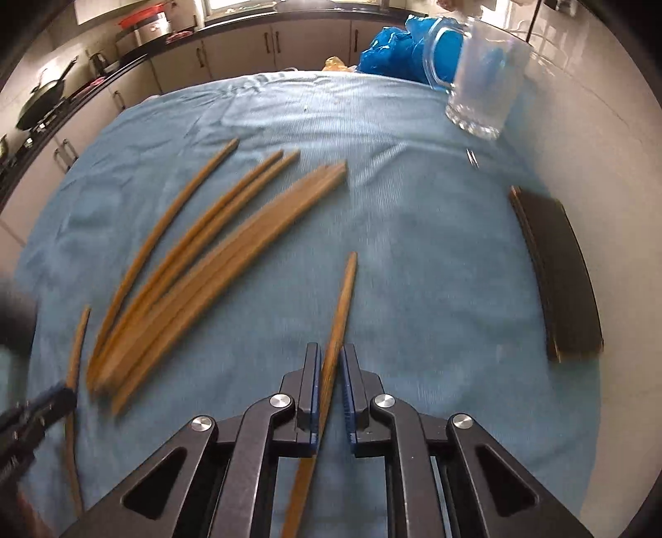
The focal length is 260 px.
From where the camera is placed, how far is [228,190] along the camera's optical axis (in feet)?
0.577

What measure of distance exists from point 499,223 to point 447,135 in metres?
0.124

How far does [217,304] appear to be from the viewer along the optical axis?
0.139 meters

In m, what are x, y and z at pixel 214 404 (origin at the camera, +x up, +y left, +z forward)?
(-0.063, 0.059, 0.115)

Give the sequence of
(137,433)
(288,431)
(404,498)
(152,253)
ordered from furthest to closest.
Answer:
(152,253), (137,433), (288,431), (404,498)

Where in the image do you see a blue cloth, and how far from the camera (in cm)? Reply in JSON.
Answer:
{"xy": [414, 257], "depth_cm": 15.3}

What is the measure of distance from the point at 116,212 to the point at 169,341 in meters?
0.160

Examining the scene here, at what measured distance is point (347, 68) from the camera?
0.507m

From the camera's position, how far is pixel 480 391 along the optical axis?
4.62 inches

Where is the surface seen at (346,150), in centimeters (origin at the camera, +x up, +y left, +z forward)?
(11.6, -1.7, 19.5)

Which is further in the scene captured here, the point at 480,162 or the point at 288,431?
the point at 480,162

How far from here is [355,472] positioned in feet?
0.334

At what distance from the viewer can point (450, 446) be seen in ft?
0.200

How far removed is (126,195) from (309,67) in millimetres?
1247

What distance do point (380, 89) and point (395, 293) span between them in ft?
0.973

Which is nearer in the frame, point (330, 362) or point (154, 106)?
point (330, 362)

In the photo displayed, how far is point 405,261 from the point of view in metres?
0.151

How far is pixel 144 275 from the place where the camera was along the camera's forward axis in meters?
0.146
